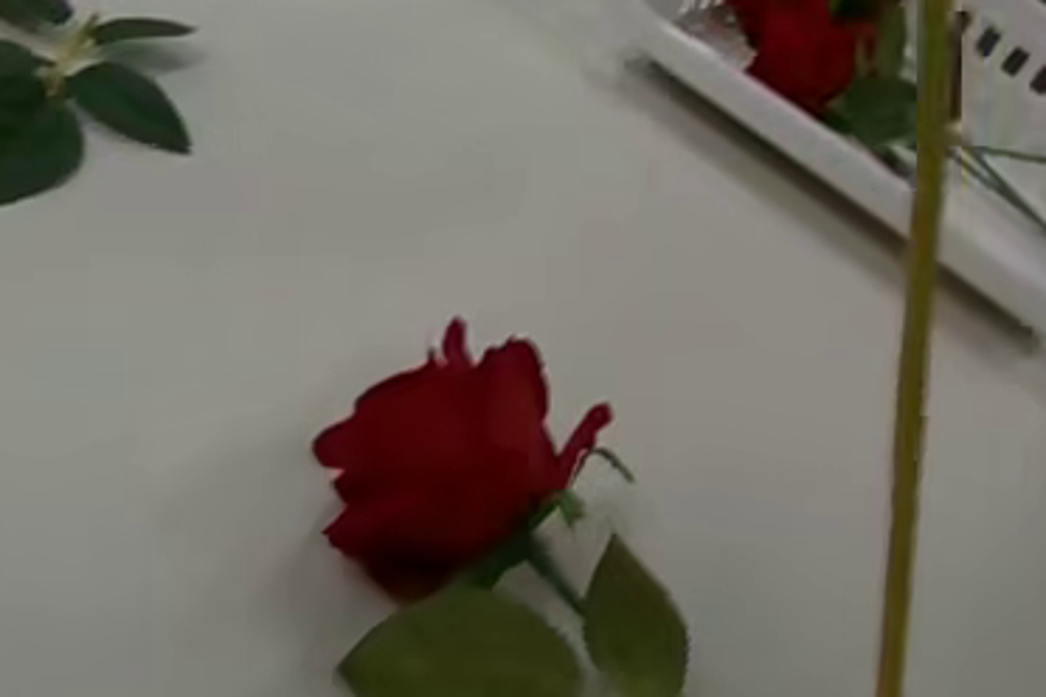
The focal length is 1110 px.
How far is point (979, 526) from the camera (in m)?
0.49
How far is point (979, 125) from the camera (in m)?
0.83
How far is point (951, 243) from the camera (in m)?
0.61
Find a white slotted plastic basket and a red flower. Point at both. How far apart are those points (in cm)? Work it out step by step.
White slotted plastic basket: pixel (1024, 74), depth ≈ 81.2 cm
Red flower: pixel (434, 473), depth ≈ 31.2 cm
Offset across the image ≈ 41.1 cm
Depth offset = 81.2 - 31.2 = 50.0 cm
Distance = √(offset across the image² + depth offset²) = √(41.1² + 50.0²) = 64.7 cm
